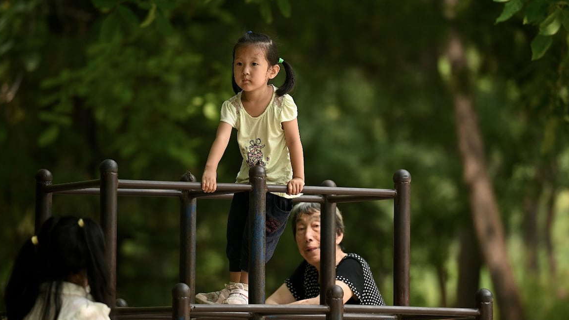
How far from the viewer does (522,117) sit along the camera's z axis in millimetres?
24796

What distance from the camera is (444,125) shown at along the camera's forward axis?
25.0 meters

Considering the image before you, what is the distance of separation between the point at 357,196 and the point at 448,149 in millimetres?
21230

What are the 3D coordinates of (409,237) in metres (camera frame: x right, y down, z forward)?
(0.54, 0.34, 7.96)

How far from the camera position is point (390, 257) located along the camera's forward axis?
2794 cm

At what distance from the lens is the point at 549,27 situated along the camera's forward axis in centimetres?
904

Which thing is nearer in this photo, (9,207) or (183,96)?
(9,207)

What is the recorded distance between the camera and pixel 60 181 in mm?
17798

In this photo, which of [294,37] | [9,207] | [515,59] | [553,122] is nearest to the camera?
[553,122]

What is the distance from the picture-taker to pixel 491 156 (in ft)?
93.8

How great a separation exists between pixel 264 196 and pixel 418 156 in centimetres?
1983

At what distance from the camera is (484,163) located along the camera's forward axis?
23765 mm

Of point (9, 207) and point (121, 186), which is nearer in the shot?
point (121, 186)

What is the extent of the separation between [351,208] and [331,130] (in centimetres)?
188

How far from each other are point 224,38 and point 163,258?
419 centimetres

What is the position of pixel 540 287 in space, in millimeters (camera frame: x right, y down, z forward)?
(4948, 2460, 35373)

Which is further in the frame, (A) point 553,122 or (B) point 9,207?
(B) point 9,207

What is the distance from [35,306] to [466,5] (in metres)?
10.8

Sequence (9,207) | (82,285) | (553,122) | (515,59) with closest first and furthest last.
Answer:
(82,285) → (553,122) → (515,59) → (9,207)

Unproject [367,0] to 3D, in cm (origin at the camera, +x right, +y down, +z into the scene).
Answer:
(98, -188, 2164)

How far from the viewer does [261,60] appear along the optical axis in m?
7.69

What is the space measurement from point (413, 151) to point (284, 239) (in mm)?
3614

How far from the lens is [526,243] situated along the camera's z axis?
4612 cm
